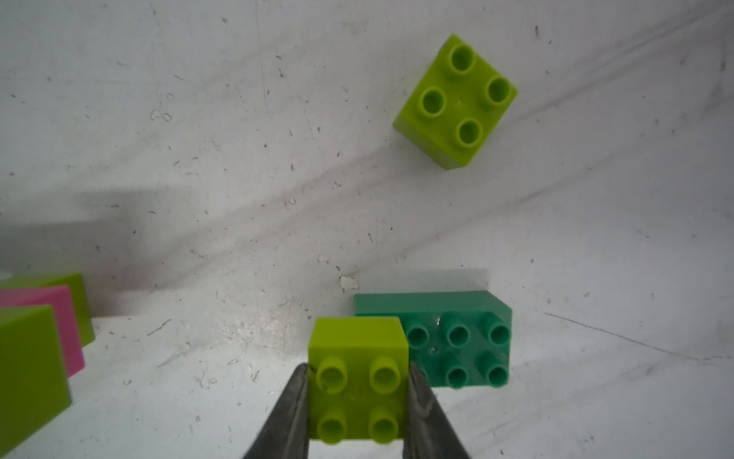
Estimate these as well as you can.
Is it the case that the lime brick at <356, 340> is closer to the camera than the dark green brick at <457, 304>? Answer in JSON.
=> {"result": true}
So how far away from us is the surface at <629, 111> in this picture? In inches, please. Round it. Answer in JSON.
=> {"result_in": 5}
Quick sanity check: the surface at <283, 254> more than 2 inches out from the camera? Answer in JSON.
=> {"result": true}
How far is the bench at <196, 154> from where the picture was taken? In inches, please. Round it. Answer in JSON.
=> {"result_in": 4}
